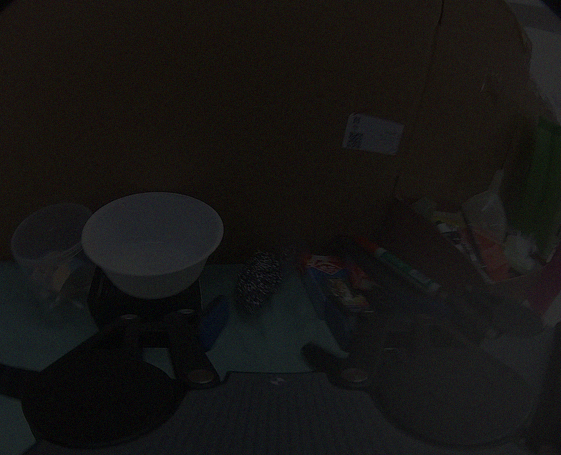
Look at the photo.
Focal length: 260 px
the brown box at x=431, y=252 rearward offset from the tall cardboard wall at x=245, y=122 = 0.036m
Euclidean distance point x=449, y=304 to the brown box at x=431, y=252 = 0.127m
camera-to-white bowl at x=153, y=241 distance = 0.231m
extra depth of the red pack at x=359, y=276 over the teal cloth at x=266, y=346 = 0.054m
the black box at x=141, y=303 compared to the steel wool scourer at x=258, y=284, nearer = The black box
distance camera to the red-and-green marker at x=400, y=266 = 0.276m
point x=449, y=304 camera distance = 0.149m
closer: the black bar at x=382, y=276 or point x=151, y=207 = Point x=151, y=207
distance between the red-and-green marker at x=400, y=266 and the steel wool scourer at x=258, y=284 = 0.163m
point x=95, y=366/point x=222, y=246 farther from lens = Point x=222, y=246
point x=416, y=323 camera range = 0.084m
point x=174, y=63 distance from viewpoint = 0.173m
